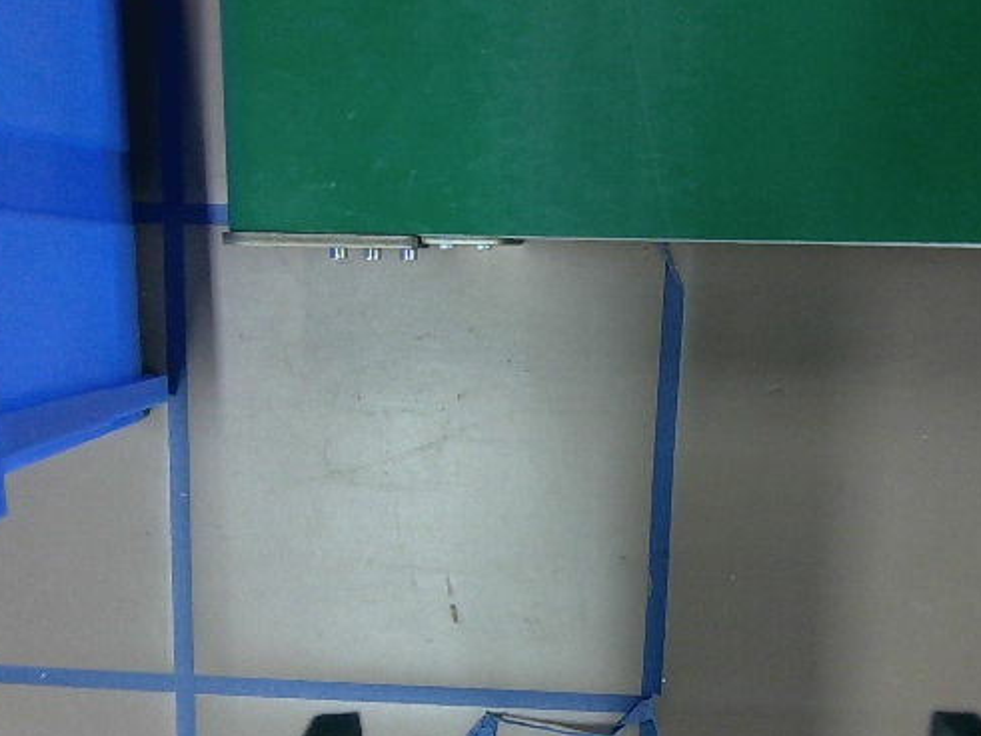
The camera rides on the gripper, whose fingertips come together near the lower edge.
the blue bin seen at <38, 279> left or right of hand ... Left.
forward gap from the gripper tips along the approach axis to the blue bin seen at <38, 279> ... 8.2in.
